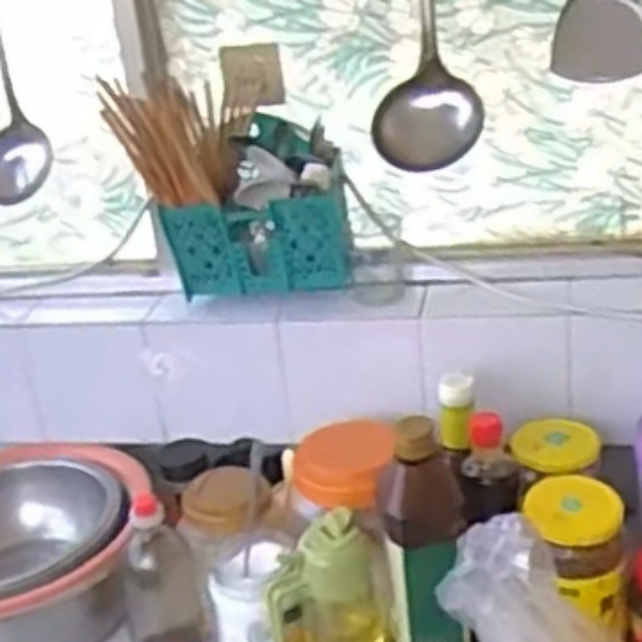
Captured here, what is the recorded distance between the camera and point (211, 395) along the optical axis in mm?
1137

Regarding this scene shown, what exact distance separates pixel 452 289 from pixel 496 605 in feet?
1.186

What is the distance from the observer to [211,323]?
3.689ft

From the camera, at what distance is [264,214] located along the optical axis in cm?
104.6

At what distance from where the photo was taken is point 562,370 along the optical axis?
1.047 m

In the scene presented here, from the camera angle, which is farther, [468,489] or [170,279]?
[170,279]

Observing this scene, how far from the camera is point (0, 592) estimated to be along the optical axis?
103.2cm

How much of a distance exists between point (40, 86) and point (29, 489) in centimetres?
43.4

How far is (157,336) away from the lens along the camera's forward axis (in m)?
1.132

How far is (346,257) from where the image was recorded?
3.494ft

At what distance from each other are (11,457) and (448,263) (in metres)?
0.522

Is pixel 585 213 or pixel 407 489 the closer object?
pixel 407 489

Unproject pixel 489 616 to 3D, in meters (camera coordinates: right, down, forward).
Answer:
(0.138, 0.242, 0.856)

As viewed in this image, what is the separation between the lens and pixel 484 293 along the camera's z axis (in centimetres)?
108.1

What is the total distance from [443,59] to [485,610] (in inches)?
20.77

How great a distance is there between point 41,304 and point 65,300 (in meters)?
0.028

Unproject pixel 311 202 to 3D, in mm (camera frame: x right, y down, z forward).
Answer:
(-10, -119, 1043)

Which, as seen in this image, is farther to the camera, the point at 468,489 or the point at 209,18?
the point at 209,18

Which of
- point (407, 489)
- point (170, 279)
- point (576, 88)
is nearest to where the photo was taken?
point (407, 489)

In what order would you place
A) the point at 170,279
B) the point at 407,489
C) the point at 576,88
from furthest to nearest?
the point at 170,279, the point at 576,88, the point at 407,489

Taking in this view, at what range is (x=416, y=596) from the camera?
0.887 meters

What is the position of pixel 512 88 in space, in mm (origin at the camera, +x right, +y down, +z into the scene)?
(193, -234, 1044)

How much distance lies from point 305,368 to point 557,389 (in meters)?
0.261
